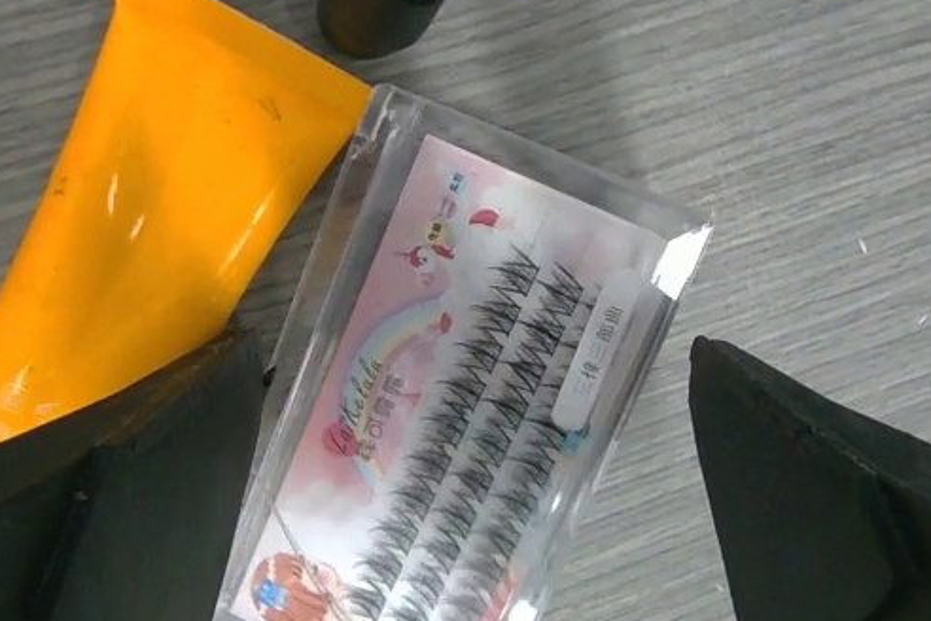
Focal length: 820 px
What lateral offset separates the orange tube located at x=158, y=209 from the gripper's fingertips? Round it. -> left: 2 inches
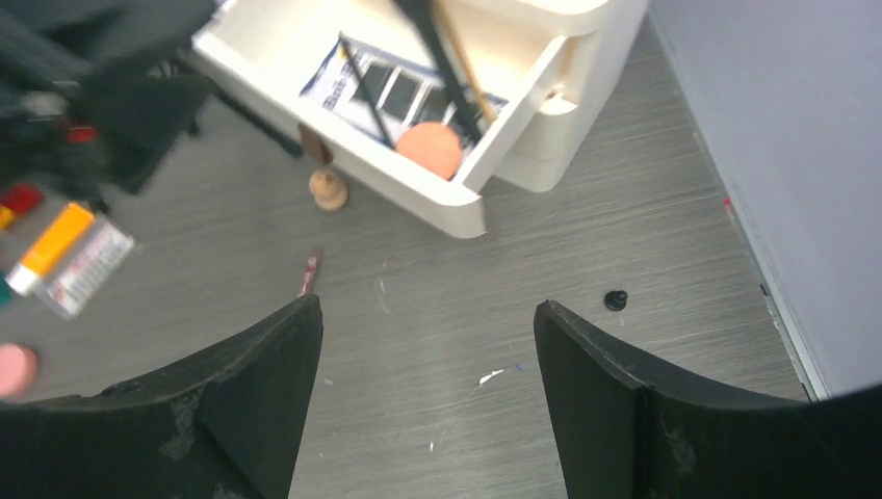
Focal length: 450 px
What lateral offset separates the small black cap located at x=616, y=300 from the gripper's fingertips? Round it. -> right: 7 inches
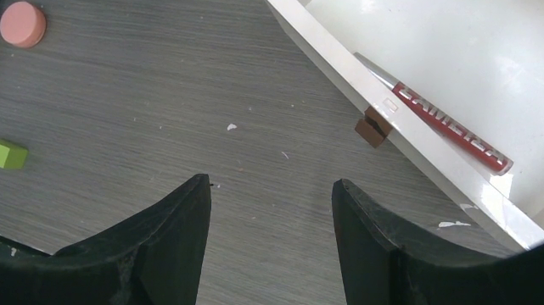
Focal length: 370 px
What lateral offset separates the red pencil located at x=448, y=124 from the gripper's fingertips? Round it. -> right: 5 inches
